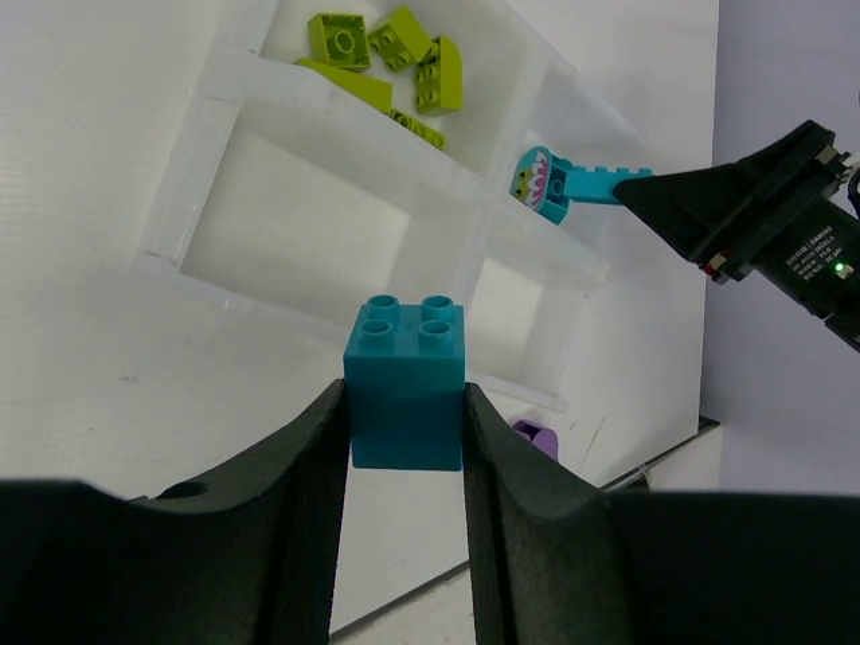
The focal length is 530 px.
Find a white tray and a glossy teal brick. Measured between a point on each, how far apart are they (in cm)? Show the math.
White tray: pixel (300, 207), depth ≈ 35.1 cm
Glossy teal brick: pixel (405, 356), depth ≈ 13.1 cm
Difference in the image plane ≈ 11.8 cm
Depth difference = 35.1 - 13.1 = 22.0 cm
Straight-line distance = √(difference in the image plane² + depth difference²) = √(11.8² + 22.0²) = 25.0 cm
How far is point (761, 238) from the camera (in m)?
0.308
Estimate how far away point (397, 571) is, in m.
0.447
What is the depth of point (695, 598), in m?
0.030
